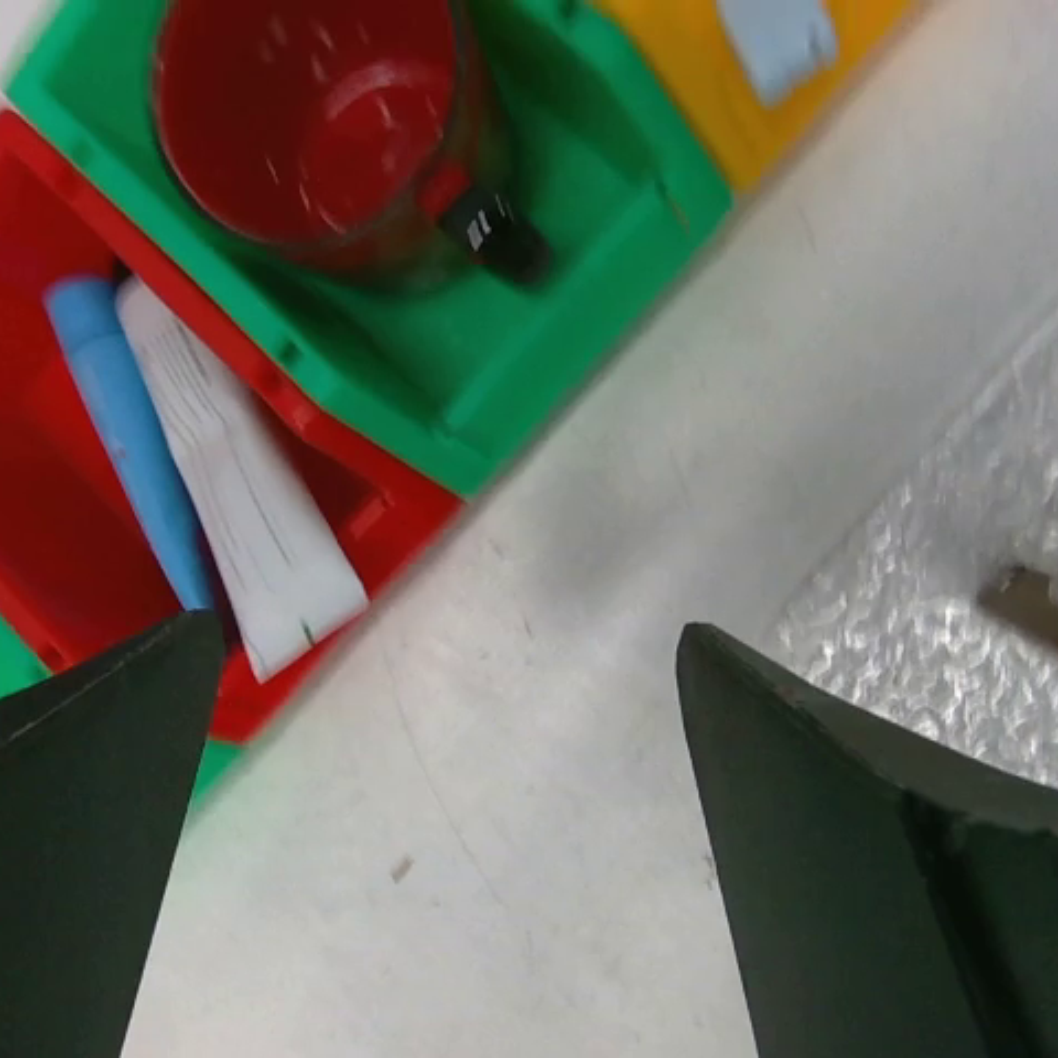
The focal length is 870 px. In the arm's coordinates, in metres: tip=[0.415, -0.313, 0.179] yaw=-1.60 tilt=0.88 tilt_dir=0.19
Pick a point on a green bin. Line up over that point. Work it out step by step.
Green bin: pixel (607, 122)
Spot straight below the gripper: (579, 575)
Gap right in the picture ≈ 0.014 m
Gap up in the picture ≈ 0.131 m
Picture right, in the arm's axes = (cos(yaw), sin(yaw)) = (cos(-1.60), sin(-1.60)) = (-0.029, -1.000)
Picture up, in the arm's axes = (-sin(yaw), cos(yaw)) = (1.000, -0.029)
Move = gap right * picture right + gap up * picture up = 0.014 * (-0.029, -1.000) + 0.131 * (1.000, -0.029) = (0.131, -0.018) m
Target = tip + move = (0.415, -0.313) + (0.131, -0.018) = (0.546, -0.331) m
Length of the move = sqrt(0.131^2 + (-0.018)^2) = 0.132 m
Lined up before the move (within 0.02 m)? 0.132 >= 0.02, so no
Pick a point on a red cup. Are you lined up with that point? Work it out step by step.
Red cup: pixel (333, 131)
Spot straight below the gripper: (579, 575)
Gap right in the picture ≈ -0.081 m
Gap up in the picture ≈ 0.151 m
Picture right, in the arm's axes = (cos(yaw), sin(yaw)) = (cos(-1.60), sin(-1.60)) = (-0.029, -1.000)
Picture up, in the arm's axes = (-sin(yaw), cos(yaw)) = (1.000, -0.029)
Move = gap right * picture right + gap up * picture up = -0.081 * (-0.029, -1.000) + 0.151 * (1.000, -0.029) = (0.153, 0.077) m
Target = tip + move = (0.415, -0.313) + (0.153, 0.077) = (0.568, -0.236) m
Length of the move = sqrt(0.153^2 + 0.077^2) = 0.171 m
Lined up (within 0.02 m)? 0.171 >= 0.02, so no
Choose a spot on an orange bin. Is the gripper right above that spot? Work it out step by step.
Orange bin: pixel (682, 34)
Spot straight below the gripper: (579, 575)
Gap right in the picture ≈ 0.036 m
Gap up in the picture ≈ 0.140 m
Picture right, in the arm's axes = (cos(yaw), sin(yaw)) = (cos(-1.60), sin(-1.60)) = (-0.029, -1.000)
Picture up, in the arm's axes = (-sin(yaw), cos(yaw)) = (1.000, -0.029)
Move = gap right * picture right + gap up * picture up = 0.036 * (-0.029, -1.000) + 0.140 * (1.000, -0.029) = (0.139, -0.040) m
Target = tip + move = (0.415, -0.313) + (0.139, -0.040) = (0.554, -0.353) m
Length of the move = sqrt(0.139^2 + (-0.040)^2) = 0.145 m
Lined up (within 0.02 m)? 0.145 >= 0.02, so no
